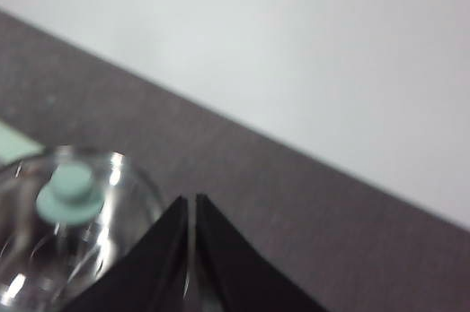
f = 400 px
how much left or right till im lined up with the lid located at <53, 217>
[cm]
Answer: left 9.8 cm
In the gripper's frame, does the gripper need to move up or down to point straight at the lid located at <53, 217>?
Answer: down
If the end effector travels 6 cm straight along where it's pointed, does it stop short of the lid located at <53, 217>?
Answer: yep
